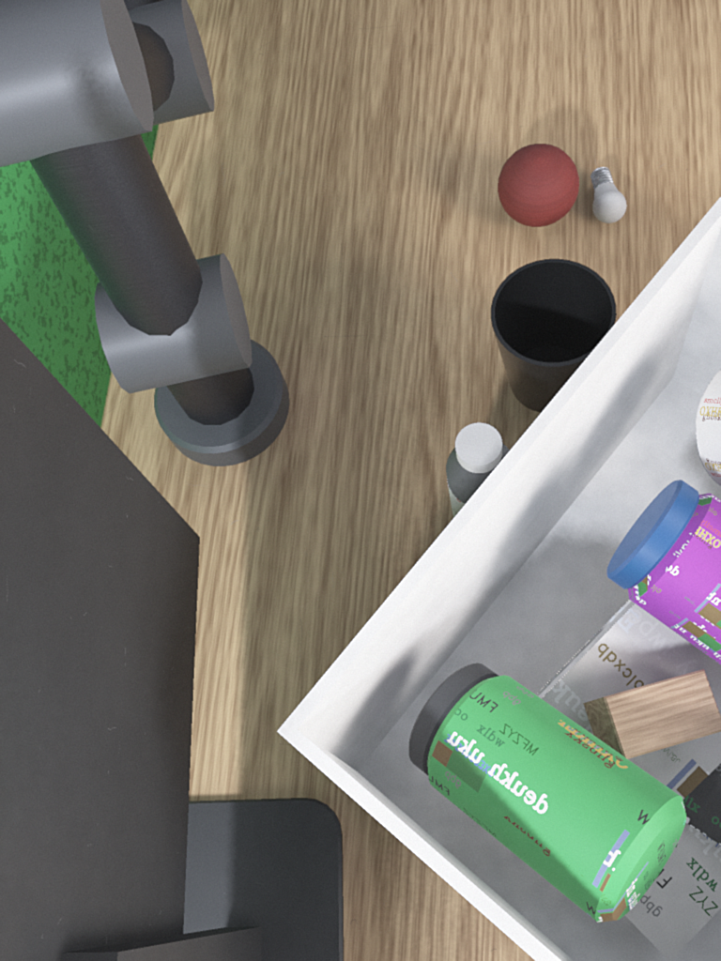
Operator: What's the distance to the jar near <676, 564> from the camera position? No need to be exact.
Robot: about 565mm
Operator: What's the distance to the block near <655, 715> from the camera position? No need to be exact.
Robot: about 583mm
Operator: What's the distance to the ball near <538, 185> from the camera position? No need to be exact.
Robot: about 810mm
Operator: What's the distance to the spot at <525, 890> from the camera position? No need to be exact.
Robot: about 676mm
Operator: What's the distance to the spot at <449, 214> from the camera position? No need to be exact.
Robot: about 883mm
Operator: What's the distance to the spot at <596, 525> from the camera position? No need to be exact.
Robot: about 760mm
